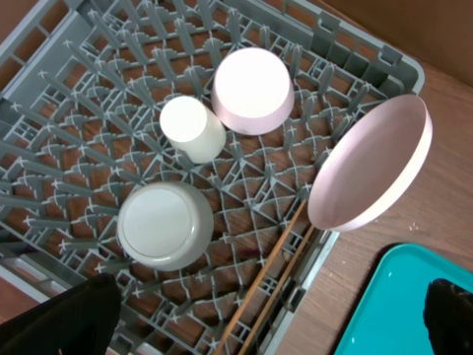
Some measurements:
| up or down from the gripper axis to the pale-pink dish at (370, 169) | down |
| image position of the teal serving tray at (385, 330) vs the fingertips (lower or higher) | lower |
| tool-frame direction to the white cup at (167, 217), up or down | down |
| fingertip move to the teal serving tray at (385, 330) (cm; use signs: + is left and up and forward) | (-15.9, -32.1, 24.1) |
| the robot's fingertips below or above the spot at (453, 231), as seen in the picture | below |
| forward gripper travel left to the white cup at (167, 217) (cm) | 24.7 |
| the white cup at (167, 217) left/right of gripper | left |
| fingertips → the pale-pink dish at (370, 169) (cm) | 32.2 |
